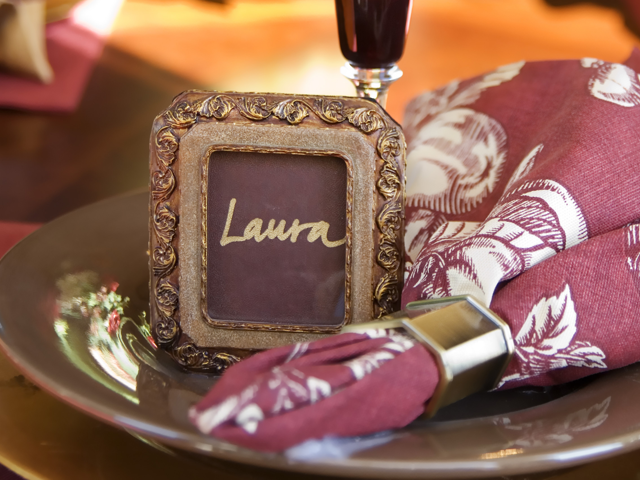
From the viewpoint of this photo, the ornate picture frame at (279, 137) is 14.7 inches away.
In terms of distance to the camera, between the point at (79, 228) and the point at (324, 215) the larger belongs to the point at (79, 228).
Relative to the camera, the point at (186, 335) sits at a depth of 15.4 inches.
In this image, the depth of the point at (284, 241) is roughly 15.1 inches.
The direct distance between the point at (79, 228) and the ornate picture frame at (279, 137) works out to 4.8 inches.
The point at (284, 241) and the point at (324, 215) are 0.7 inches apart.
